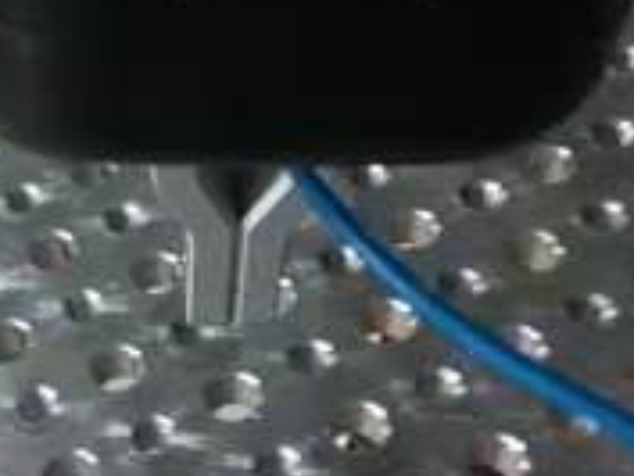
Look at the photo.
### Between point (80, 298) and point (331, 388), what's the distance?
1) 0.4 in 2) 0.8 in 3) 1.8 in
3)

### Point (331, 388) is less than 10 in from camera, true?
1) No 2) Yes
2)

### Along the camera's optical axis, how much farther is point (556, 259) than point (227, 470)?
1.0 in.

